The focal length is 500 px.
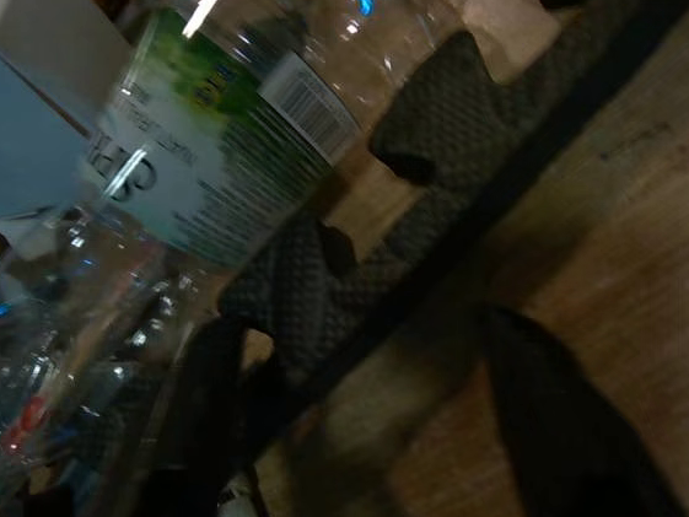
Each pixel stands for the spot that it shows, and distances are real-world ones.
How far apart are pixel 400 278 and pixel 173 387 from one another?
0.144ft

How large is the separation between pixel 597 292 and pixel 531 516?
4.9 centimetres

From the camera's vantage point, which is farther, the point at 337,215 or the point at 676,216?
the point at 337,215

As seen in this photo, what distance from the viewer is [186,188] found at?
113 millimetres

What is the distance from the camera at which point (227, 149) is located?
0.109m

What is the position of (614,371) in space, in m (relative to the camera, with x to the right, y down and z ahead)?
(0.052, 0.022, 0.100)

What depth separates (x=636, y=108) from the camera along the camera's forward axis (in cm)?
11.1

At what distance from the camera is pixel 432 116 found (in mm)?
109

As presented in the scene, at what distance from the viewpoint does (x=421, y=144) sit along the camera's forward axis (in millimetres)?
92

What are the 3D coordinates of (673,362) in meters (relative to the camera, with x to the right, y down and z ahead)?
(0.061, 0.019, 0.096)

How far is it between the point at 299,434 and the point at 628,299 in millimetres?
82

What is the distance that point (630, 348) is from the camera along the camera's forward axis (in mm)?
100

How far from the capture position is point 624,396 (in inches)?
3.86

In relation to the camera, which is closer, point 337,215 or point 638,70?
point 638,70

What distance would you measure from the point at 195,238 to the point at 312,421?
5.4 cm

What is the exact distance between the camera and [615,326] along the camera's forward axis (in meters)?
0.102

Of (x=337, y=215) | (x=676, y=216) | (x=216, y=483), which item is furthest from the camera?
(x=337, y=215)

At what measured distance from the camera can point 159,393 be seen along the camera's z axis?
8.2 cm

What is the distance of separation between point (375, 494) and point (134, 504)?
0.068 metres

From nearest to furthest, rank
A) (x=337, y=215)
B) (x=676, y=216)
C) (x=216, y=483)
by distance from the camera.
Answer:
1. (x=216, y=483)
2. (x=676, y=216)
3. (x=337, y=215)

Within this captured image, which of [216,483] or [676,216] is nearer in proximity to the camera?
[216,483]

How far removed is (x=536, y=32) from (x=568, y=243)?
54mm

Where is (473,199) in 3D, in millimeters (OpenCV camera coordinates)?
(25, -11, 98)
